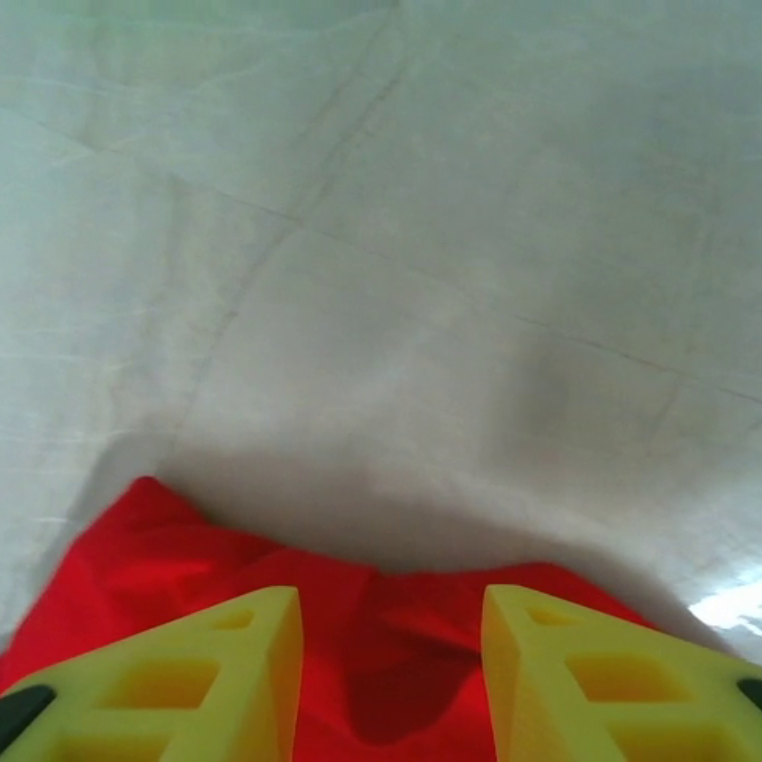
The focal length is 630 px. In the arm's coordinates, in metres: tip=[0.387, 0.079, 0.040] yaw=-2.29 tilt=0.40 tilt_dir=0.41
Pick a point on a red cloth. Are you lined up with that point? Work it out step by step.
Red cloth: at (392, 675)
Going straight down, the gripper lands at: (442, 526)
Error right in the picture ≈ -0.003 m
Error up in the picture ≈ -0.020 m
Picture right, in the arm's axes = (cos(yaw), sin(yaw)) = (cos(-2.29), sin(-2.29)) = (-0.659, -0.752)
Picture up, in the arm's axes = (-sin(yaw), cos(yaw)) = (0.752, -0.659)
Move = error right × picture right + error up × picture up = -0.003 × (-0.659, -0.752) + (-0.020) × (0.752, -0.659) = (-0.013, 0.015) m
New position = tip + move = (0.387, 0.079) + (-0.013, 0.015) = (0.374, 0.094) m
Length of the move = √((-0.013)² + 0.015²) = 0.01985 m
Lined up (within 0.02 m)? 0.01985 < 0.02, so yes
